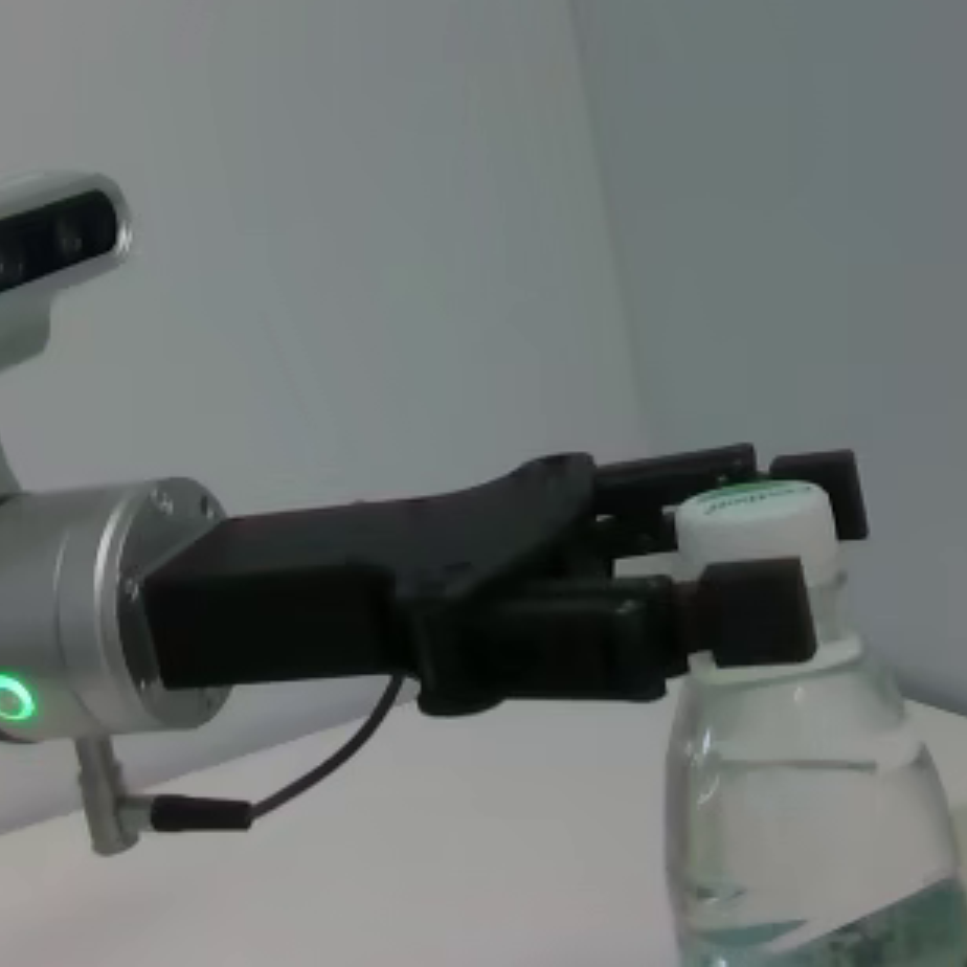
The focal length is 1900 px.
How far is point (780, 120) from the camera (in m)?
0.811
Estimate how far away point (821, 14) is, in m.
0.772
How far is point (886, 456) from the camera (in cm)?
78.6
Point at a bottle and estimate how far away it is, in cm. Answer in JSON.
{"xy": [811, 833], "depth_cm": 37.7}
